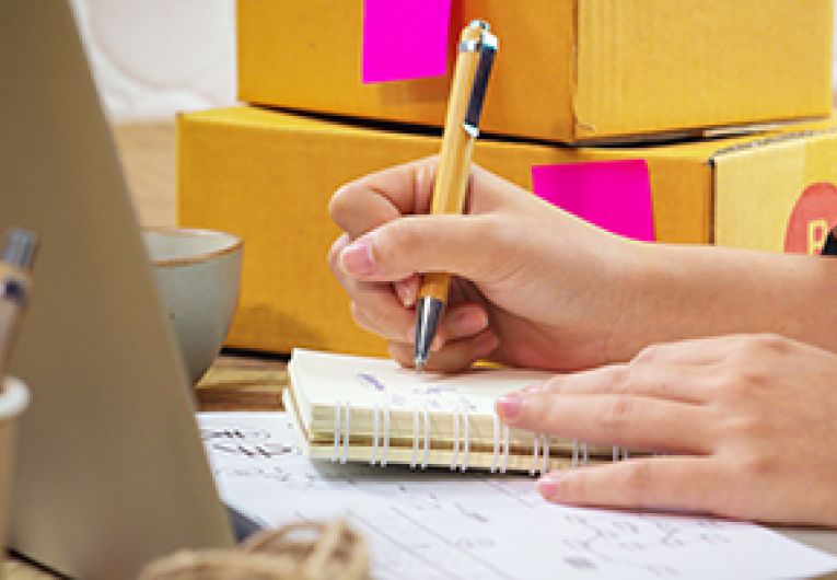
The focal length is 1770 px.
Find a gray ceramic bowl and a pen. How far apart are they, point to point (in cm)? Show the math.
Gray ceramic bowl: at (197, 288), depth ≈ 74.8 cm
Pen: at (455, 167), depth ≈ 72.2 cm
Offset across the image ≈ 11.9 cm
Depth offset = 74.8 - 72.2 = 2.6 cm
Distance = sqrt(offset across the image^2 + depth offset^2) = sqrt(11.9^2 + 2.6^2) = 12.2 cm
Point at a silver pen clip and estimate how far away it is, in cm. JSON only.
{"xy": [479, 76], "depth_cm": 73.0}
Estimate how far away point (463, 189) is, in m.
0.721
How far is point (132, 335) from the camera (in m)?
0.487
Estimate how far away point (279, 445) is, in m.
0.644
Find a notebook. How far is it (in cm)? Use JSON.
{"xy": [420, 418], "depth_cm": 61.5}
